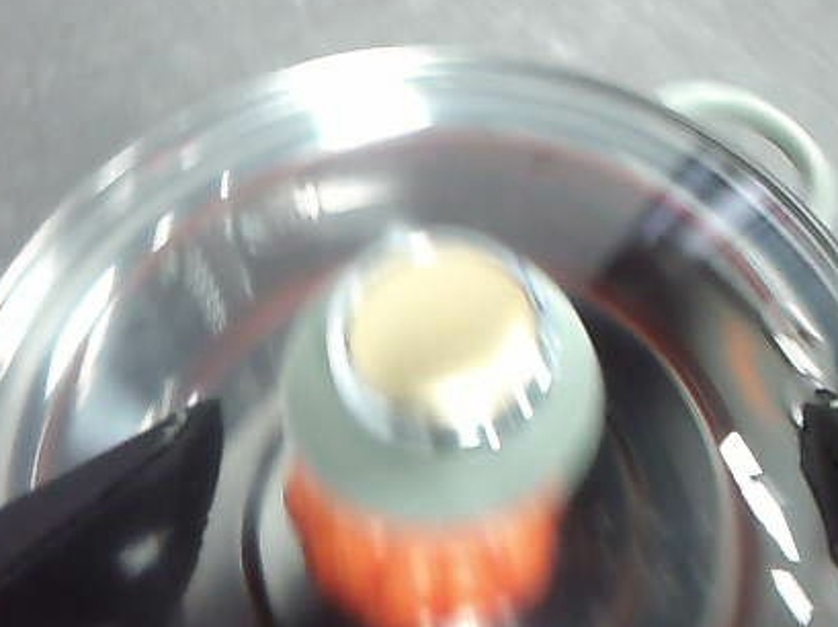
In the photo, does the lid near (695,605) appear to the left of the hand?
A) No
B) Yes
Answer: A
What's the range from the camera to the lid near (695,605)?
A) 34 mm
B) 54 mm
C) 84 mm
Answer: C
